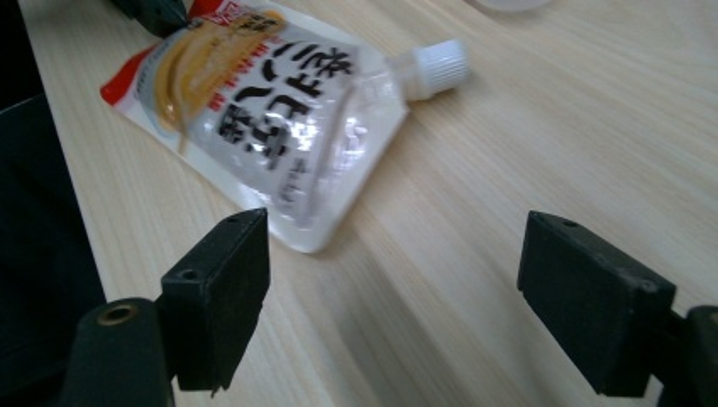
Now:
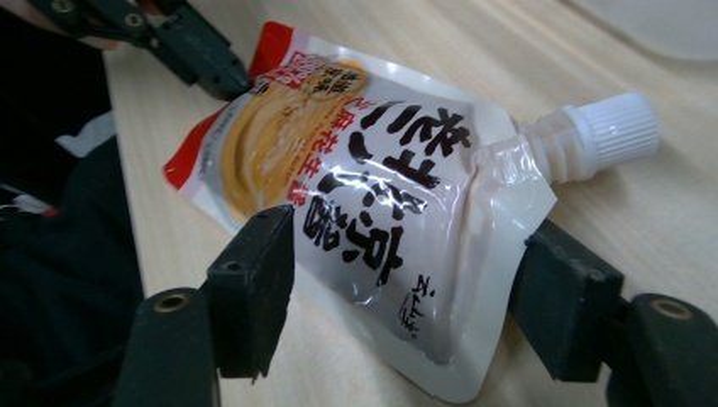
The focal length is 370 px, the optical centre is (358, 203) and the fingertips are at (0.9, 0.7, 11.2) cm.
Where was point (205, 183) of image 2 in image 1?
[139, 100]
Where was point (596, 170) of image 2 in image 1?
[433, 93]
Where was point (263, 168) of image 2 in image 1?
[190, 84]
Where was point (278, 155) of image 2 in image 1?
[205, 74]
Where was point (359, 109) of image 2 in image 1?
[273, 44]
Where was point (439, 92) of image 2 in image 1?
[336, 37]
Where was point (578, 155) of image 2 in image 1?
[420, 82]
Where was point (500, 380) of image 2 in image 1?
[359, 232]
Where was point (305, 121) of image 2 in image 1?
[230, 50]
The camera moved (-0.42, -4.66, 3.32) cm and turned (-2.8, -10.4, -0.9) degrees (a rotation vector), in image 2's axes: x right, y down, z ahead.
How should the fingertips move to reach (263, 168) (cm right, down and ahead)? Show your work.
In image 1: (190, 84)
Lens distortion: small
Corrected for the turn = (190, 84) rotated by (2.8, 10.4, 0.9) degrees = (265, 70)
Parallax in y = 70 - 168 = -98 px
Pixels from centre = 70 - 203 = -133 px
Depth = (focal length * move down - pixels from centre * move ahead) / parallax = (370 * (-4.66) - (-133) * 3.32) / (-98) = (-1724.2 - (-441.56)) / (-98) = -1282.64 / (-98) = 13.1 cm
Right of the camera = (x - centre x) * depth / focal length = (263 - 358) * 13.1 / 370 = -3.4 cm
Down from the camera = (y - centre y) * depth / focal length = (168 - 203) * 13.1 / 370 = -1.2 cm
From the fingertips = (right, down, depth) - fingertips = (-3.4, -1.2, 13.1) - (0.9, 0.7, 11.2) = (-4.3, -1.9, 1.9) cm
If I closed now, would that point be between the fingertips? no
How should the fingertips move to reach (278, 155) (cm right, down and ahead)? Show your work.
In image 1: (205, 74)
Lens distortion: small
Corrected for the turn = (205, 74) rotated by (2.8, 10.4, 0.9) degrees = (279, 59)
Parallax in y = 59 - 155 = -96 px
Pixels from centre = 59 - 203 = -144 px
Depth = (focal length * move down - pixels from centre * move ahead) / parallax = (370 * (-4.66) - (-144) * 3.32) / (-96) = (-1724.2 - (-478.08)) / (-96) = -1246.12 / (-96) = 13.0 cm
Right of the camera = (x - centre x) * depth / focal length = (278 - 358) * 13.0 / 370 = -2.8 cm
Down from the camera = (y - centre y) * depth / focal length = (155 - 203) * 13.0 / 370 = -1.7 cm
From the fingertips = (right, down, depth) - fingertips = (-2.8, -1.7, 13.0) - (0.9, 0.7, 11.2) = (-3.7, -2.4, 1.8) cm
If I closed now, would that point be between the fingertips? no
